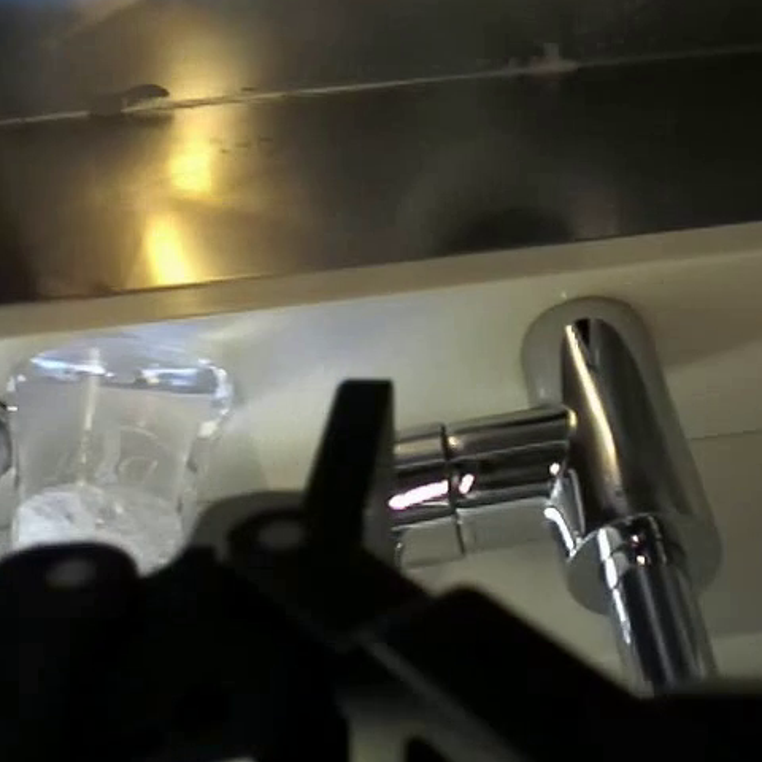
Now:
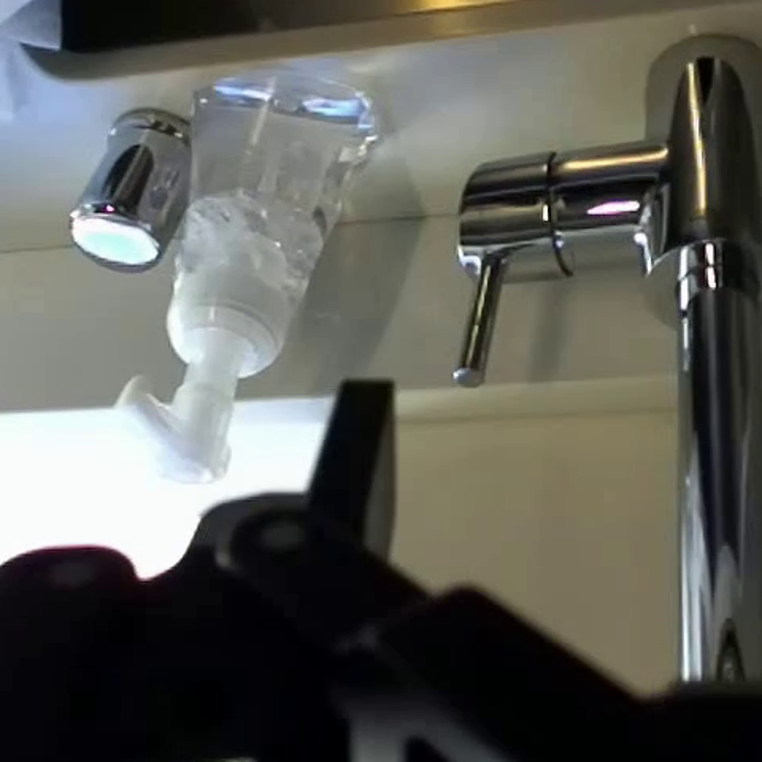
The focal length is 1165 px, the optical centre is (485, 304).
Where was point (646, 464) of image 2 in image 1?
hidden
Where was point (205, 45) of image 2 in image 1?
[15, 312]
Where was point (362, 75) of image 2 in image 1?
[214, 343]
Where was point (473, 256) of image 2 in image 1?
hidden
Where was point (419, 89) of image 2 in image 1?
[271, 358]
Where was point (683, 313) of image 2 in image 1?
[613, 594]
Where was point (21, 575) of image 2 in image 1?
on the gripper
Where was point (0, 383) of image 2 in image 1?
out of view
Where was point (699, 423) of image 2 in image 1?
hidden
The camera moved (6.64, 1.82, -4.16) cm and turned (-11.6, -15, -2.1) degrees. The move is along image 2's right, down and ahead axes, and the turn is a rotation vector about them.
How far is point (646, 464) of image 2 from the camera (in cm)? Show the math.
Same point in image 1: hidden, so can't triangulate
Depth by eye ≈ 46.8 cm
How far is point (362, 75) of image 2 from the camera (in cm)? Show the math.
Same point in image 1: (214, 343)
Lens distortion: small
With the camera's turn undone = (214, 343) rotated by (11.6, 15, 2.1) degrees = (526, 102)
Shift in x = 526 - 362 = 164 px
Pixels from centre = 526 - 485 = 41 px
Depth = (focal length * move right - pixels from centre * move ahead) / shift = (1165 * 6.64 - 41 * (-4.16)) / 164 = (7735.6 - (-170.56)) / 164 = 7906.16 / 164 = 48.2 cm
